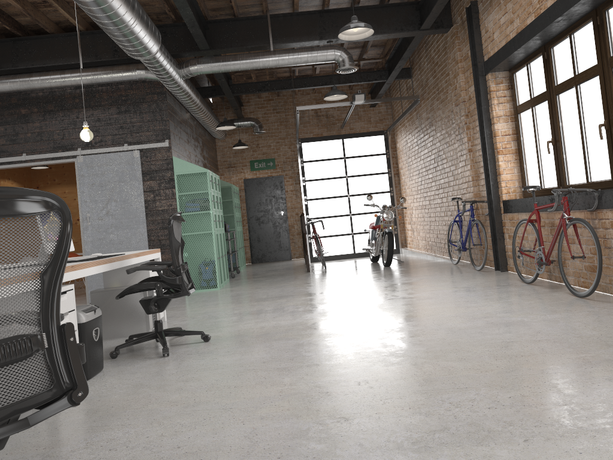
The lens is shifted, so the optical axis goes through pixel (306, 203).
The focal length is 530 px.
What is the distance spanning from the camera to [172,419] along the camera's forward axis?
260cm

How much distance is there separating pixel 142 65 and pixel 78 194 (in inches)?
86.4

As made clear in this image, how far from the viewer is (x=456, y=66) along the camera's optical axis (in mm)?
7903

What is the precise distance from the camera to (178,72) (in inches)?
296

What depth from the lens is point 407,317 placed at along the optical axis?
4.51 m

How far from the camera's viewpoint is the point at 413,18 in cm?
802

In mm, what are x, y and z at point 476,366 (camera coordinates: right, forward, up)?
(950, 2967, -912)

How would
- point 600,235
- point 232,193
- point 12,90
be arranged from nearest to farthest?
point 600,235 < point 12,90 < point 232,193

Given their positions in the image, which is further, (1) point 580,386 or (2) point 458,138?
(2) point 458,138

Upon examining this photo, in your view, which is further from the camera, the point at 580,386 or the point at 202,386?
the point at 202,386

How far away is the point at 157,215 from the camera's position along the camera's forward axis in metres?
8.05

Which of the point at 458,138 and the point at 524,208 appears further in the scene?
the point at 458,138

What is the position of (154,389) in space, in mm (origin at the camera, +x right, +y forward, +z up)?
(-903, 3155, -1106)

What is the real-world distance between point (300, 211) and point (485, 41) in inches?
281

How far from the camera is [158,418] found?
2640mm

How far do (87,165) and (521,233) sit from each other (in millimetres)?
6189

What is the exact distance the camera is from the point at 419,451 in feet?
6.53

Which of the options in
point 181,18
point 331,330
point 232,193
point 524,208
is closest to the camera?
point 331,330

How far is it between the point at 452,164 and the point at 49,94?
21.1 ft

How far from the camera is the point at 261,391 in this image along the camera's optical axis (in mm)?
2903

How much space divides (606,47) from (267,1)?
484cm

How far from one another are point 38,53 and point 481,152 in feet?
21.7

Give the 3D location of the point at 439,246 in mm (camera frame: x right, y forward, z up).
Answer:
(2516, 10015, -818)
